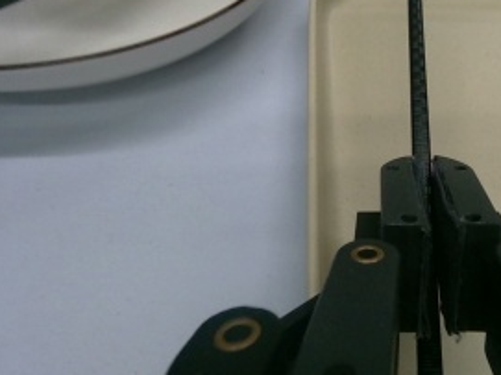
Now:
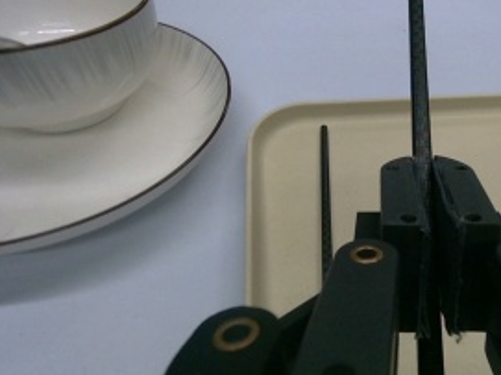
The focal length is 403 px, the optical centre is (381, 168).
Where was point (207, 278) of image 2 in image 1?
[261, 151]
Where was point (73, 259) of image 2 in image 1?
[102, 117]
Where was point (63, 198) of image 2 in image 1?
[92, 49]
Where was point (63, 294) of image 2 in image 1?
[90, 154]
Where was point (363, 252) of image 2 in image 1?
on the gripper
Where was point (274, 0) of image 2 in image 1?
out of view
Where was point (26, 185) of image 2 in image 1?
[50, 32]
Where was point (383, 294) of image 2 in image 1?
on the gripper
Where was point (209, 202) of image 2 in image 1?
[264, 69]
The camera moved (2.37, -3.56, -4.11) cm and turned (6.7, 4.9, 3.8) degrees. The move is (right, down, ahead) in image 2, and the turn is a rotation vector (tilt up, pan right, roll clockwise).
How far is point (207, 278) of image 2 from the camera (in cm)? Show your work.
Same point in image 1: (261, 151)
Lens distortion: small
Without the rotation = (261, 151) rotated by (-6.7, -4.9, -3.8) degrees = (223, 208)
Parallax in y = 208 - 278 = -70 px
Pixels from centre = 208 - 168 = 40 px
Depth = (focal length × move down - pixels from centre × move ahead) / parallax = (403 × (-3.56) - 40 × (-4.11)) / (-70) = (-1434.68 - (-164.4)) / (-70) = -1270.28 / (-70) = 18.1 cm
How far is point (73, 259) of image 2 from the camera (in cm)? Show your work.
Same point in image 1: (102, 117)
Lens distortion: small
Without the rotation = (102, 117) rotated by (-6.7, -4.9, -3.8) degrees = (48, 183)
Parallax in y = 183 - 259 = -76 px
Pixels from centre = 183 - 168 = 15 px
Depth = (focal length × move down - pixels from centre × move ahead) / parallax = (403 × (-3.56) - 15 × (-4.11)) / (-76) = (-1434.68 - (-61.65)) / (-76) = -1373.03 / (-76) = 18.1 cm
